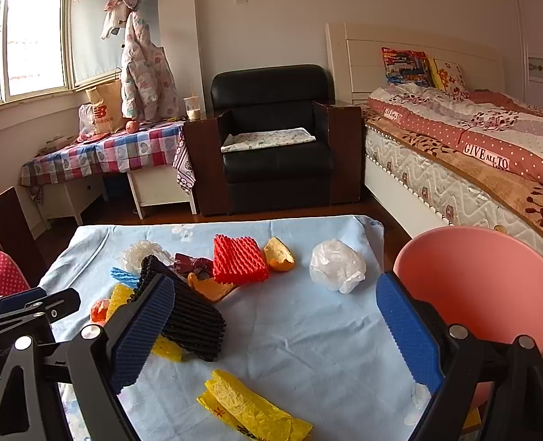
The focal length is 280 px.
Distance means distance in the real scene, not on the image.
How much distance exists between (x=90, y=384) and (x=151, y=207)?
1783 millimetres

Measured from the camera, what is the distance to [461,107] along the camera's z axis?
2.907ft

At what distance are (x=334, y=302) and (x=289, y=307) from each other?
49 mm

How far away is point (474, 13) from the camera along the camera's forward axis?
140.5cm

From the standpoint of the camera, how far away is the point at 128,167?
1.387 m

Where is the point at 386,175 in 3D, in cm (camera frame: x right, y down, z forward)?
(52.4, -20.0, 116.9)

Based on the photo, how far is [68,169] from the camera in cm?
135.2

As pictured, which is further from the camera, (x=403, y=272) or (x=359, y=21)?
(x=359, y=21)

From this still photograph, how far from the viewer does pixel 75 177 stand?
137.9 cm

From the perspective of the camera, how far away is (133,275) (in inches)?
10.96

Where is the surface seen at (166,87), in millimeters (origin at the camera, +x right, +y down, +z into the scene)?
(-722, -892, 1620)

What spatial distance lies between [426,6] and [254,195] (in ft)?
6.876

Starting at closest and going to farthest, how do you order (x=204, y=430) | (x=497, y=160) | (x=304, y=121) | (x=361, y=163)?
1. (x=204, y=430)
2. (x=497, y=160)
3. (x=361, y=163)
4. (x=304, y=121)

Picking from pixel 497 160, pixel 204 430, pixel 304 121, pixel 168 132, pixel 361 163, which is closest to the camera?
pixel 204 430

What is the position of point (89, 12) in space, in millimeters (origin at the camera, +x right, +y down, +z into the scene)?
(-1610, -1750, 1456)

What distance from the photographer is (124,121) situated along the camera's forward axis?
154.9 cm

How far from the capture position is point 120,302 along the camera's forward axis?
8.48 inches

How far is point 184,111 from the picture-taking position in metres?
1.758

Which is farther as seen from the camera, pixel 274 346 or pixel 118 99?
pixel 118 99

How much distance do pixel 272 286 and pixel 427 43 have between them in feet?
7.290

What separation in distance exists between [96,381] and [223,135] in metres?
1.430

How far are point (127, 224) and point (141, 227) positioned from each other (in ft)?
4.229

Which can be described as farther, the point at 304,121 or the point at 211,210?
the point at 304,121
